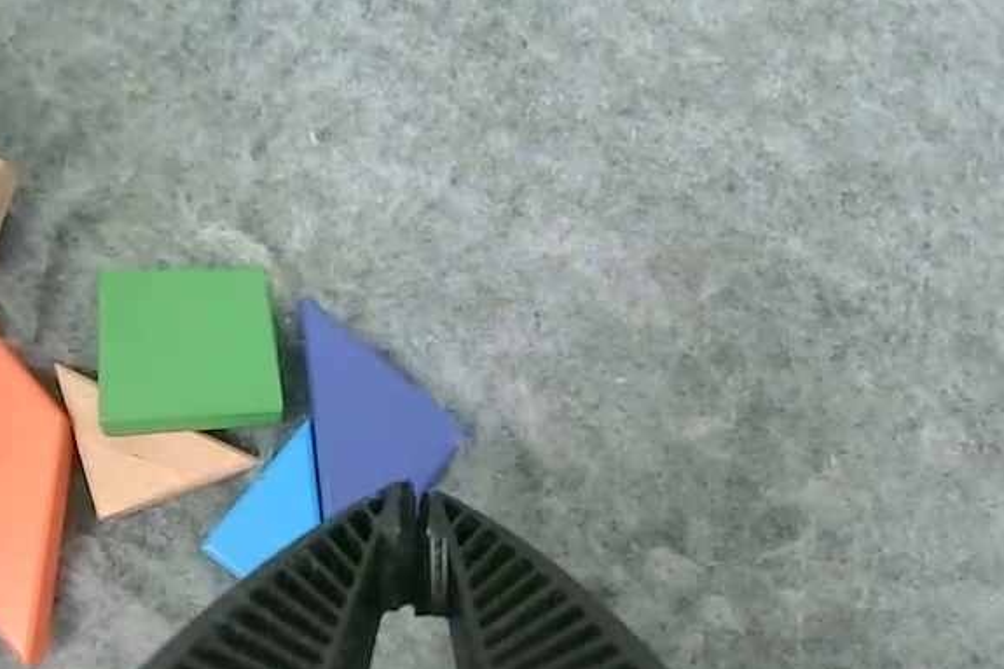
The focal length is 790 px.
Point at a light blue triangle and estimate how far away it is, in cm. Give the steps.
Pixel: (275, 514)
Edges: (228, 570), (315, 467)
Size in the image = sqrt((315 - 228)^2 + (570 - 467)^2) = 135 px
Actual size: about 2.7 cm
Depth = focal length * actual size / size in the image = 790 * 2.7 / 135 = 15.8 cm
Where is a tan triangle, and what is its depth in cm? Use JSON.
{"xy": [135, 472], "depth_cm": 16.2}
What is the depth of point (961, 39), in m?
0.243
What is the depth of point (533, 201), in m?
0.202
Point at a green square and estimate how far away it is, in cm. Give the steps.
Pixel: (185, 332)
Edges: (186, 270), (191, 429)
Size in the image = sqrt((191 - 186)^2 + (429 - 270)^2) = 159 px
Actual size: about 3.5 cm
Depth = focal length * actual size / size in the image = 790 * 3.5 / 159 = 17.4 cm
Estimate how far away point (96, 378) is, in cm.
17.1
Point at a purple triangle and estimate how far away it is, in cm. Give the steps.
Pixel: (383, 432)
Edges: (312, 408), (428, 395)
Size in the image = sqrt((428 - 312)^2 + (408 - 395)^2) = 117 px
Actual size: about 2.6 cm
Depth = focal length * actual size / size in the image = 790 * 2.6 / 117 = 17.6 cm
